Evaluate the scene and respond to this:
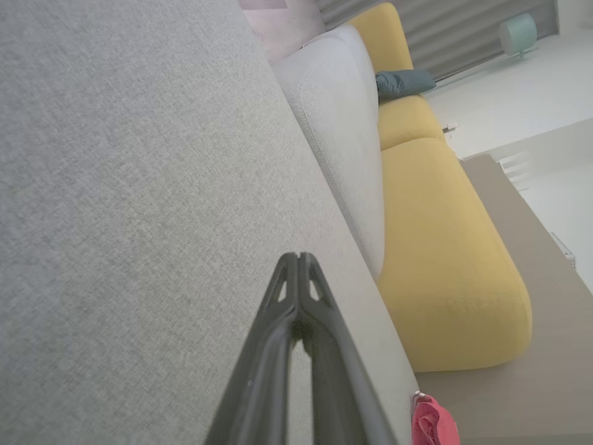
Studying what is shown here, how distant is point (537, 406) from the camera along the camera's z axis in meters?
0.710

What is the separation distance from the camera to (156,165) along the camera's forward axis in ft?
0.554

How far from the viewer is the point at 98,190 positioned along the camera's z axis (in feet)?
0.451

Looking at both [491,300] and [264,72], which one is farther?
[491,300]

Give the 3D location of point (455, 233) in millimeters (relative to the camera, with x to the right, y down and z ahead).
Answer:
(484, 35, 913)

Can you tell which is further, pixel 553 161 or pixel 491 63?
pixel 491 63

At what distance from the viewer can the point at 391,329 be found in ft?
1.753

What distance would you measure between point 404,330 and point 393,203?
54.4 cm

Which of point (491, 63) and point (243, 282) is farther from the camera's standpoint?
point (491, 63)

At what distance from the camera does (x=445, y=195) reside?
109.5 centimetres

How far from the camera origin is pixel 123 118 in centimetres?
15.9

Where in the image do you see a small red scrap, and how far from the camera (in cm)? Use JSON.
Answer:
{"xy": [432, 423], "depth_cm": 46.8}

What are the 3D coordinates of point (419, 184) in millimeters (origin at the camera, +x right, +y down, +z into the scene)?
(498, -154, 1232)

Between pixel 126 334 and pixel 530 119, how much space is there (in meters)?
2.414

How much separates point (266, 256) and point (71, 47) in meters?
0.167

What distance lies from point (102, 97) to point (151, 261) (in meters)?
0.086

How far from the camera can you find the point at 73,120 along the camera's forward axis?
0.446 feet

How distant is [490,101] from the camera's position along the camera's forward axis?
232.7 centimetres
